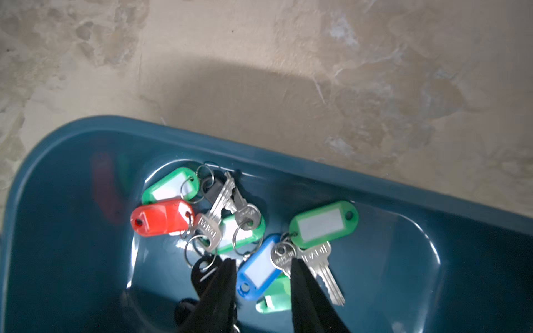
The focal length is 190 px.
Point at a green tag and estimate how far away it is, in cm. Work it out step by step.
Position in the image: (324, 223)
Endpoints: (290, 235), (357, 213)
Apparent span = √((357 − 290)² + (235 − 213)²) = 71 px
Physical span ≈ 4.9 cm
Distance = focal length × physical span ÷ apparent span = 190 × 4.9 ÷ 71 = 13.1 cm
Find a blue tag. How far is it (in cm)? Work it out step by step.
Position in the image: (257, 274)
Endpoints: (250, 256), (275, 278)
Apparent span = √((275 − 250)² + (278 − 256)²) = 33 px
Physical span ≈ 2.3 cm
Distance = focal length × physical span ÷ apparent span = 190 × 2.3 ÷ 33 = 13.2 cm
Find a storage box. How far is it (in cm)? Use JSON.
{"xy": [201, 139], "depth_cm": 7.1}
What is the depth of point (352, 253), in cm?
13.5
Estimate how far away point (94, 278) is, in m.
0.123
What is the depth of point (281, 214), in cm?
13.6
